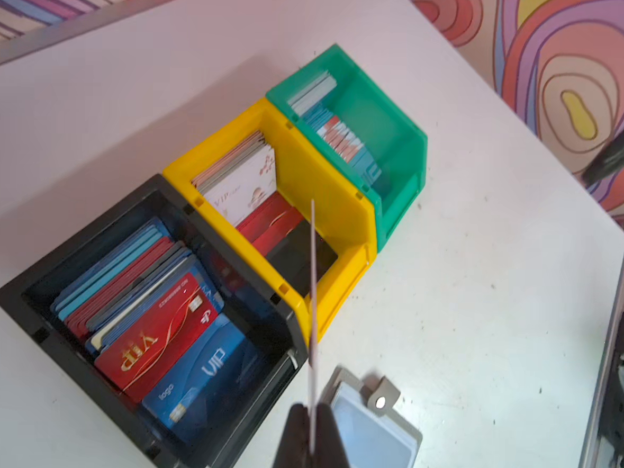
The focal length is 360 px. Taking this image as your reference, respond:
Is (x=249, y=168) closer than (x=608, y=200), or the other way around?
(x=249, y=168)

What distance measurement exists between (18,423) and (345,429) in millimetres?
248

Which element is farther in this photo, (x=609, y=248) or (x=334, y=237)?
(x=609, y=248)

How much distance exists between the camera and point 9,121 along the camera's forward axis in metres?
0.309

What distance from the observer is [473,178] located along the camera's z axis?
1.715ft

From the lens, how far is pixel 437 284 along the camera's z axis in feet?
1.412

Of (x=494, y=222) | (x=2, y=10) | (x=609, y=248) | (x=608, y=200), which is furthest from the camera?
(x=608, y=200)

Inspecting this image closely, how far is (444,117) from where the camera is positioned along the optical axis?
545 mm

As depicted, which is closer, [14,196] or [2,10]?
[14,196]

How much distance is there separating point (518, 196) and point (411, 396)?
35.0 centimetres

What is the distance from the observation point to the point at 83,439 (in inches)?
10.06

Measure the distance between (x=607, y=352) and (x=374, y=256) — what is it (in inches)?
15.72

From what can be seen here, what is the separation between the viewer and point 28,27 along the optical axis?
0.357 meters

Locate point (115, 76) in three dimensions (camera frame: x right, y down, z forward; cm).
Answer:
(-20.3, -15.3, 36.2)

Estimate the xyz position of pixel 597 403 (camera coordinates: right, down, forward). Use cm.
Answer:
(36.6, 20.4, 46.5)

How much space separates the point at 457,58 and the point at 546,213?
28.6 centimetres

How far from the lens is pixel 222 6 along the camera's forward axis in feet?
1.473

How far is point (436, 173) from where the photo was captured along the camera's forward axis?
495 millimetres

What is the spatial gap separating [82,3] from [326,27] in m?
0.306

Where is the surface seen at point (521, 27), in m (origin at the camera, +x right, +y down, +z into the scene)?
(0.353, -0.327, 0.597)

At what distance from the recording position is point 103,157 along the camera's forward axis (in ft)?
1.080

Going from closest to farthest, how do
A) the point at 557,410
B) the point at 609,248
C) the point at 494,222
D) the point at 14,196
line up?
the point at 14,196 < the point at 557,410 < the point at 494,222 < the point at 609,248

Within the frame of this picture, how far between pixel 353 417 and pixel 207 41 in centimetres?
41.9
